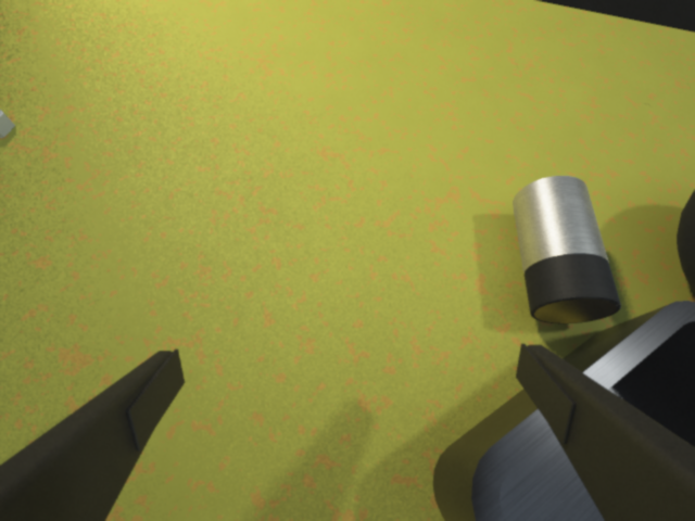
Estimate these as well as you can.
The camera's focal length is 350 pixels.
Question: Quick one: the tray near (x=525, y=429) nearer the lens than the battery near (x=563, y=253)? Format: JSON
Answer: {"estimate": true}

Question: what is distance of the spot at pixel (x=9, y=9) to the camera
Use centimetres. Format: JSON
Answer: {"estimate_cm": 24.2}

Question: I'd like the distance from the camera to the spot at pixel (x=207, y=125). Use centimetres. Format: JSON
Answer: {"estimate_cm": 20.6}

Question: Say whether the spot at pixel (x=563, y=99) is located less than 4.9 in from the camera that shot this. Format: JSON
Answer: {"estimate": false}

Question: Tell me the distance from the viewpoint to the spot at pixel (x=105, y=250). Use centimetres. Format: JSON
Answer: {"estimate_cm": 16.6}

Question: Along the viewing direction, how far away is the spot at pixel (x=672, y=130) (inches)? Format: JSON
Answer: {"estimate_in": 9.2}

